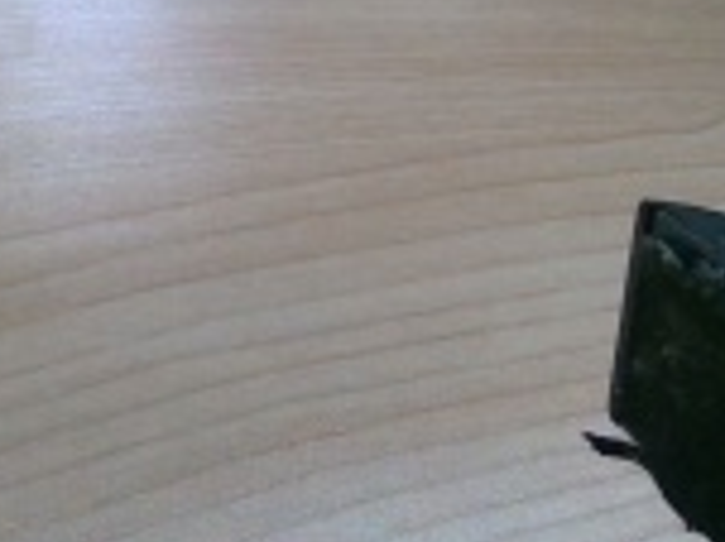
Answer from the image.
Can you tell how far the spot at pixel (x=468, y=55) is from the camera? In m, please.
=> I'd say 0.216 metres.
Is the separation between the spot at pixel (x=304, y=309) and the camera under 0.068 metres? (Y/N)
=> N
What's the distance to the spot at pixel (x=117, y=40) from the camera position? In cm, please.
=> 18.8 centimetres, roughly.
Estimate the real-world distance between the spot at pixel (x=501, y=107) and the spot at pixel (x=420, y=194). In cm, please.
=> Looks like 3.4 centimetres.
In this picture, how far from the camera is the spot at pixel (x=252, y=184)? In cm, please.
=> 17.2 centimetres, roughly.
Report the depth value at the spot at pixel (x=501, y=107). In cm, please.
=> 20.7 centimetres from the camera.
